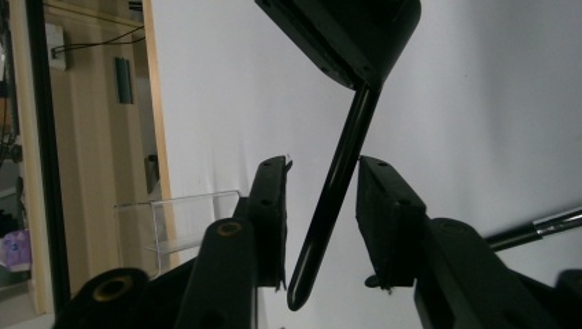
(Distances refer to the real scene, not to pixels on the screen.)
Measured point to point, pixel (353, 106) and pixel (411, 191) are 3.3 cm apart.
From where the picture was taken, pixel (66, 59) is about 124.7 cm away.
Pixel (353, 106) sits 9.4 cm from the camera.
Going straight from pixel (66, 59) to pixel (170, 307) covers 157.5 cm.
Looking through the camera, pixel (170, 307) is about 6.3 cm away.
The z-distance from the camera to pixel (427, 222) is 7.0 cm.
